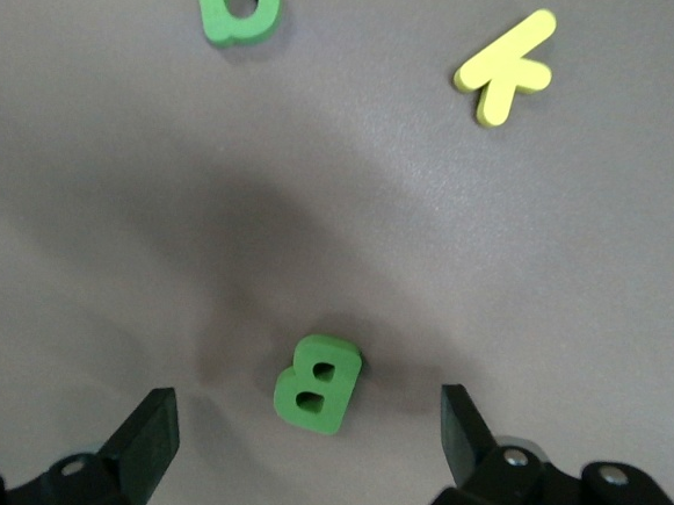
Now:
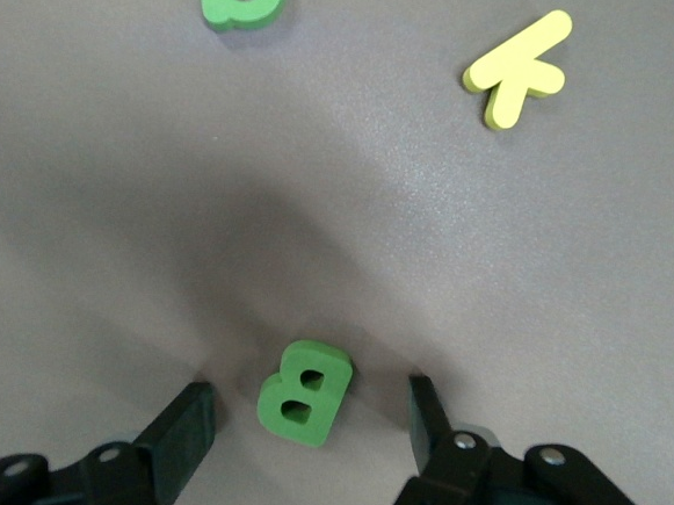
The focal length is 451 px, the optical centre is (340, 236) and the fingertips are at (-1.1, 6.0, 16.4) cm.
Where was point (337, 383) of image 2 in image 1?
[347, 373]
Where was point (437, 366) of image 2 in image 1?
[443, 353]
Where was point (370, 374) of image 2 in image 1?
[379, 364]
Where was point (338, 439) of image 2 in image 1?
[350, 426]
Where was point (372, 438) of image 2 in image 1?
[384, 424]
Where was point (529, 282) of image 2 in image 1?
[527, 271]
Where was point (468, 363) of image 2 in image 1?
[471, 350]
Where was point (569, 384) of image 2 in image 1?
[571, 367]
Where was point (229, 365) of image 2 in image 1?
[243, 359]
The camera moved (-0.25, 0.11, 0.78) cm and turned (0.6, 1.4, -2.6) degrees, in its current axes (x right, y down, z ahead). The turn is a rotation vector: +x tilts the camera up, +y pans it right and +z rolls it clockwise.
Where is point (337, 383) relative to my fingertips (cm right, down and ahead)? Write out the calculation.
Match in image 1: (347, 373)
Lens distortion: small
With the camera's turn undone = (347, 373) rotated by (-0.6, -1.4, 2.6) degrees = (330, 378)
Parallax in x = 330 - 337 = -7 px, too small to triangulate
Depth: about 13.7 cm
Right of the camera = (x - centre x) * depth / focal length = (337 - 340) * 13.7 / 451 = -0.1 cm
Down from the camera = (y - centre y) * depth / focal length = (383 - 236) * 13.7 / 451 = 4.5 cm
From the fingertips = (right, down, depth) - fingertips = (-0.1, 4.5, 13.7) - (-1.1, 6.0, 16.4) = (1.0, -1.5, -2.7) cm
Is that point where the fingertips would close? maybe
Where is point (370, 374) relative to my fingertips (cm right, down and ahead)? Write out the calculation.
Match in image 1: (379, 364)
Lens distortion: small
With the camera's turn undone = (379, 364) rotated by (-0.6, -1.4, 2.6) degrees = (362, 370)
Parallax in x = 362 - 370 = -8 px, too small to triangulate
Depth: about 14.6 cm
Right of the camera = (x - centre x) * depth / focal length = (370 - 340) * 14.6 / 451 = 1.0 cm
Down from the camera = (y - centre y) * depth / focal length = (374 - 236) * 14.6 / 451 = 4.5 cm
From the fingertips = (right, down, depth) - fingertips = (1.0, 4.5, 14.6) - (-1.1, 6.0, 16.4) = (2.1, -1.5, -1.8) cm
Is that point where the fingertips would close? maybe
